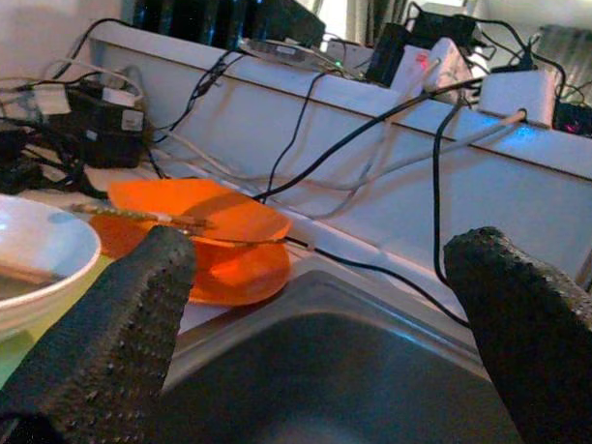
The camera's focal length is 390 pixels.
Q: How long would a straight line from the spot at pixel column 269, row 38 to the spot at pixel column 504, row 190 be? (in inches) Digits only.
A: 16.2
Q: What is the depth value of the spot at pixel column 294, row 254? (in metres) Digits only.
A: 0.500
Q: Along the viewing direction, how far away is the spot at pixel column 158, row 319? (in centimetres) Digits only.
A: 7.1
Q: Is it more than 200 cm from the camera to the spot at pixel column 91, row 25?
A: no
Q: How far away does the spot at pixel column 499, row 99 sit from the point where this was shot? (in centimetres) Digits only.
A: 37.6
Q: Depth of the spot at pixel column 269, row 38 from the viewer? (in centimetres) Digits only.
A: 59.6
